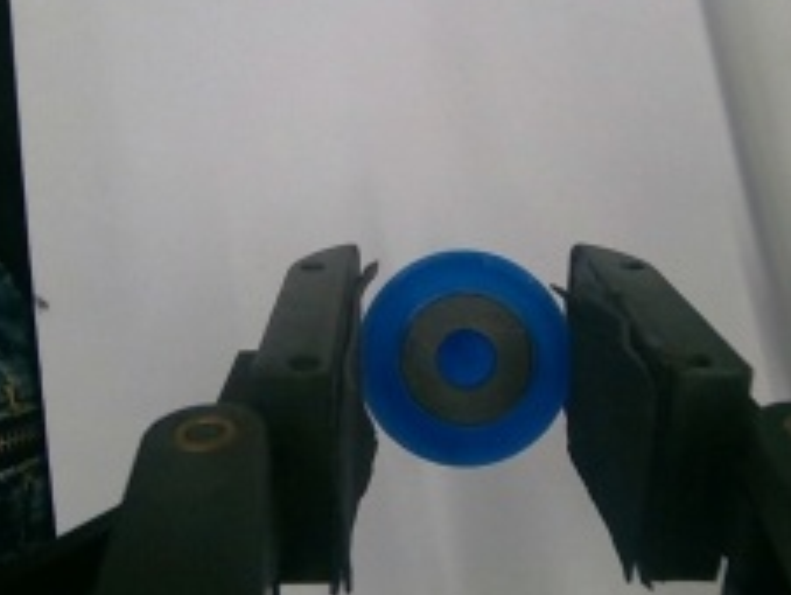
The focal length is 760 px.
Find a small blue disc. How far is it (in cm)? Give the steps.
Position in the image: (463, 320)
Edges: (463, 253), (463, 463)
Size in pixels = 463 - 253 = 210 px
Real size: about 2.5 cm
Distance = focal length * real size / size in pixels = 760 * 2.5 / 210 = 9.0 cm
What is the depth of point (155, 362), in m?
0.16
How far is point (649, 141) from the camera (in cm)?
16.6
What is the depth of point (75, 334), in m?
0.16
